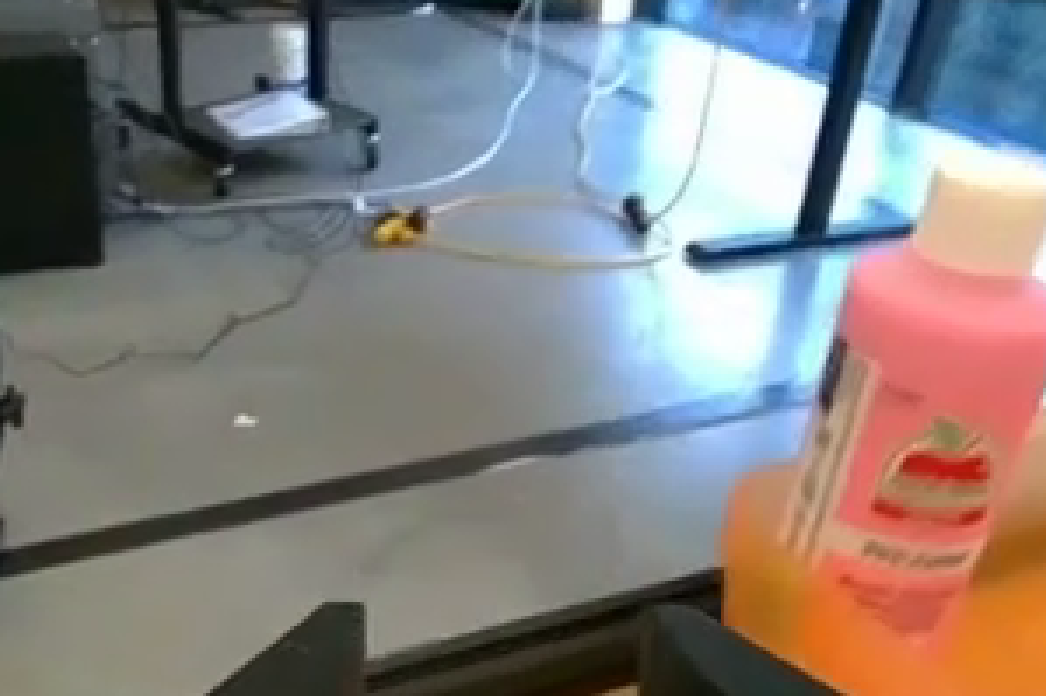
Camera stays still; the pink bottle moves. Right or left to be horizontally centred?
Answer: Left.
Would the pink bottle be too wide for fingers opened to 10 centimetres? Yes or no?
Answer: No.
